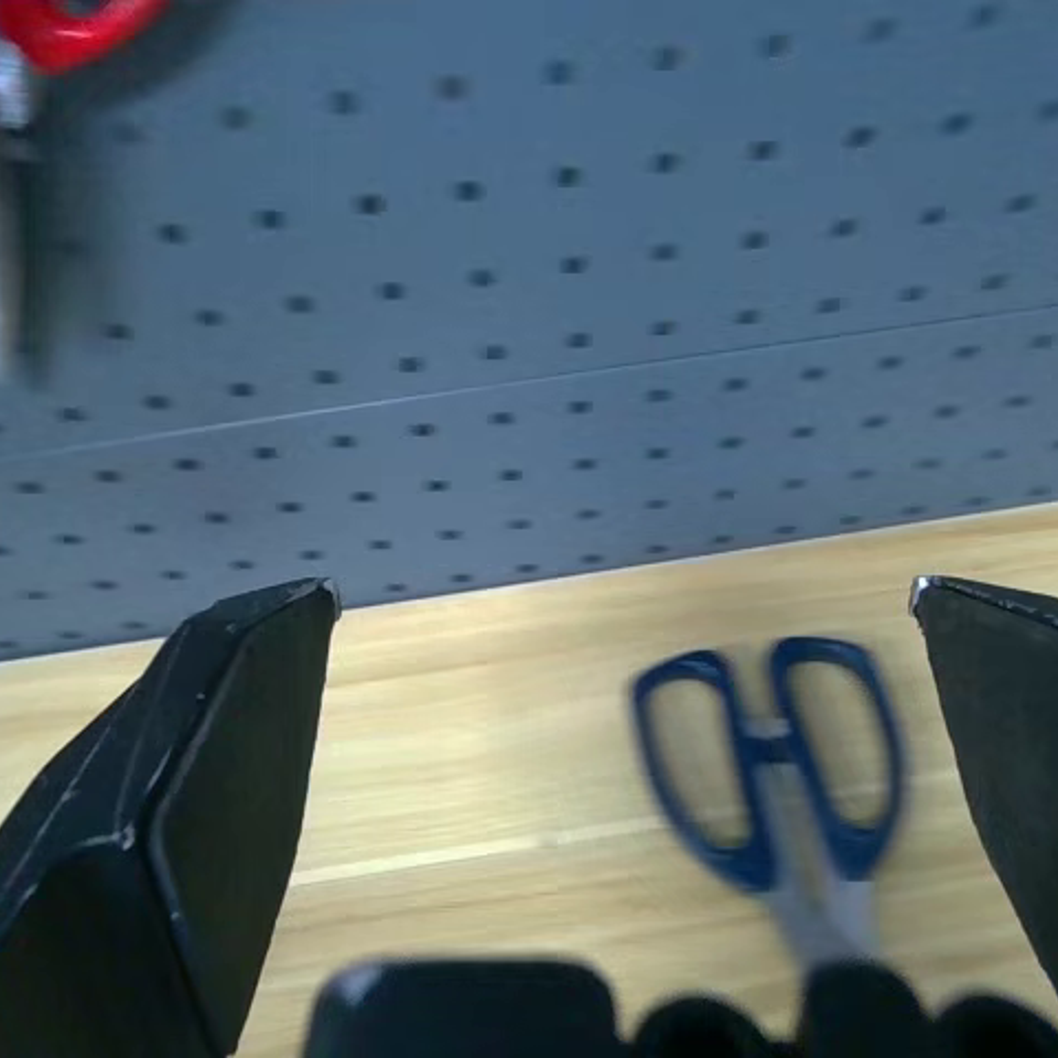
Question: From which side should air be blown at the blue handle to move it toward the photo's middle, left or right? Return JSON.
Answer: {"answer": "right"}

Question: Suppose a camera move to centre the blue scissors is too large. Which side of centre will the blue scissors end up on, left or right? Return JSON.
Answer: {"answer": "left"}

